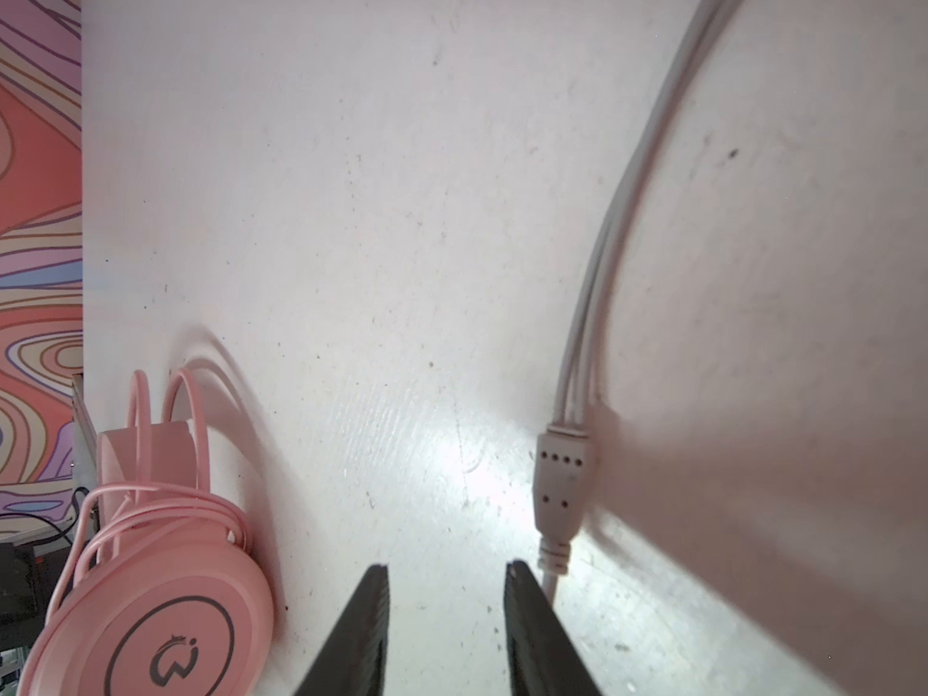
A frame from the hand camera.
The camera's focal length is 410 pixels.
Your fingertips get to the pink headphones at (158, 633) if you move the hand 135 millimetres to the left, 109 millimetres down and 55 millimetres forward.
